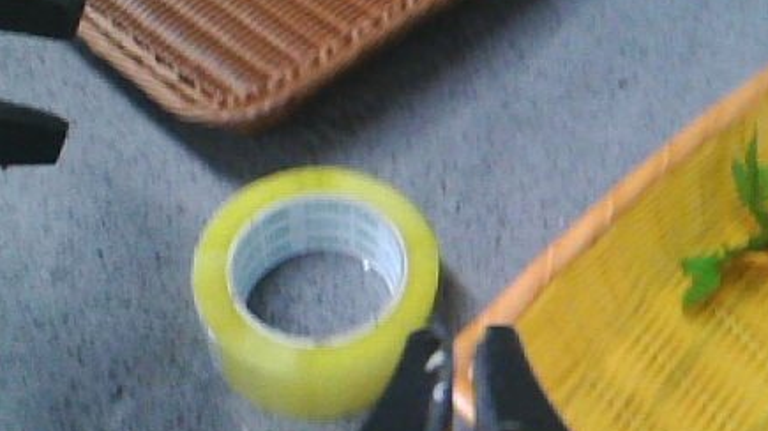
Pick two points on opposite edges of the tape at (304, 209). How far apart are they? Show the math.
True span: about 11.6 cm
Edge pixels: (239, 393), (377, 181)
Span in pixels = sqrt((377 - 239)^2 + (393 - 181)^2) = 253 px
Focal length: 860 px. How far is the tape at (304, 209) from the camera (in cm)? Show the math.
Distance from the camera = focal length * true span / span in pixels = 860 * 11.6 / 253 = 39.4 cm
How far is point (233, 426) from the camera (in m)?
0.392
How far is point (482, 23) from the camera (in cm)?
57.3
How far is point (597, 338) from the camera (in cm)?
41.2
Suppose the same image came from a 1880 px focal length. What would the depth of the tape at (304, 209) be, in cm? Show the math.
Distance from the camera = focal length * true span / span in pixels = 1880 * 11.6 / 253 = 86.2 cm
